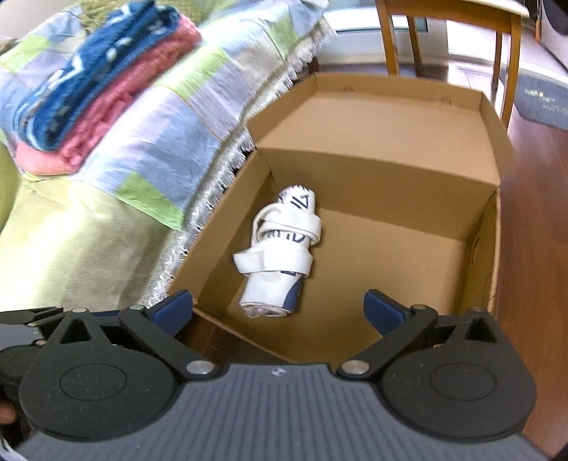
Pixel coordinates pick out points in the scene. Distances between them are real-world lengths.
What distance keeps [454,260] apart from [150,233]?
0.452m

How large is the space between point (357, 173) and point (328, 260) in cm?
12.3

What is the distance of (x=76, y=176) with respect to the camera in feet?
1.085

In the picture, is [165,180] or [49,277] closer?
[49,277]

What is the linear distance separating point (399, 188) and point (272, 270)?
183 mm

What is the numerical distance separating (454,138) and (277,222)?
26.1 centimetres

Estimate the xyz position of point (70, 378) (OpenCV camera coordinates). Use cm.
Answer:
(-4.9, 3.5, 4.2)

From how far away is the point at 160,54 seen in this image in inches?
15.24

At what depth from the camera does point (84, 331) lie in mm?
70

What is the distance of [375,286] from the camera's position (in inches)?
12.64

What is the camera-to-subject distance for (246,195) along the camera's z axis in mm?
363

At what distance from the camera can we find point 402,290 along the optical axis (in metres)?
0.306

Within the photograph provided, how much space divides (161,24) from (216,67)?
0.155 m

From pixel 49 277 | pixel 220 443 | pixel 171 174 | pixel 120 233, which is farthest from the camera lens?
pixel 171 174

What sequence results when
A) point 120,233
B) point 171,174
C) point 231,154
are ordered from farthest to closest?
1. point 231,154
2. point 171,174
3. point 120,233

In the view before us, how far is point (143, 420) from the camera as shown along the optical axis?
37mm

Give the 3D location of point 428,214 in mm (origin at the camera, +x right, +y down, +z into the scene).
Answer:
(194, -22, 306)

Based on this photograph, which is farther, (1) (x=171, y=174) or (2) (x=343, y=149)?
(1) (x=171, y=174)

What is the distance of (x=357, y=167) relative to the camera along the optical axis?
1.010ft

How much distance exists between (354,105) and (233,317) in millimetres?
382

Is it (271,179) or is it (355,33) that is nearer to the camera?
(271,179)

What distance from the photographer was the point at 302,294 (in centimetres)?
34.9

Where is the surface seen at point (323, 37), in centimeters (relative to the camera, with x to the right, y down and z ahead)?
(16.8, -70.3, 78.2)
